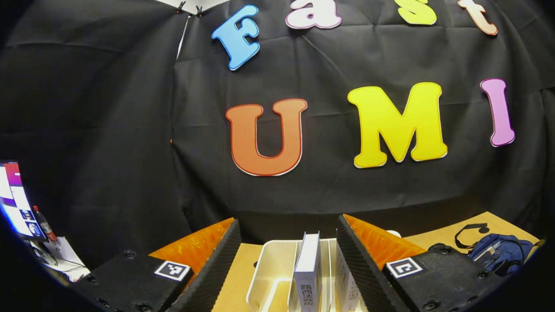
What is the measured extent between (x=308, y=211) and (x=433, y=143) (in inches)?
18.79

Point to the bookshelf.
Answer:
(274,283)

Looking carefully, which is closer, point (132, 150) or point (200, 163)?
point (132, 150)

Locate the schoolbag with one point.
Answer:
(497, 251)

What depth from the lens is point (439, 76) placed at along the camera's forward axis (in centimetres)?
43.5

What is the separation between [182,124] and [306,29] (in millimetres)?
601

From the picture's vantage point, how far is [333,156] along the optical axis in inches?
23.04

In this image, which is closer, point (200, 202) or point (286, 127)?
point (286, 127)

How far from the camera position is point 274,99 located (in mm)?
613

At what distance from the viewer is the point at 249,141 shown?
0.646m

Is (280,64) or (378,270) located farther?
(280,64)

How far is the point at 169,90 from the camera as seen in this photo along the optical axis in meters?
0.662

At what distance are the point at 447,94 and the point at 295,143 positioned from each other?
54.8cm

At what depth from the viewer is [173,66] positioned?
65.5 centimetres

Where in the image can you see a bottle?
(39, 217)

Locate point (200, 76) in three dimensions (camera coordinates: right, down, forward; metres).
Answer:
(-0.302, -0.334, 0.663)

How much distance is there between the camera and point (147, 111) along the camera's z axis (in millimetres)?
594

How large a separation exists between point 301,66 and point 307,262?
604 millimetres

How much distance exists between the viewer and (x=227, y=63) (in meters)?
0.647

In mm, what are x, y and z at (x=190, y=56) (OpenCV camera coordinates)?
(-365, -445, 659)
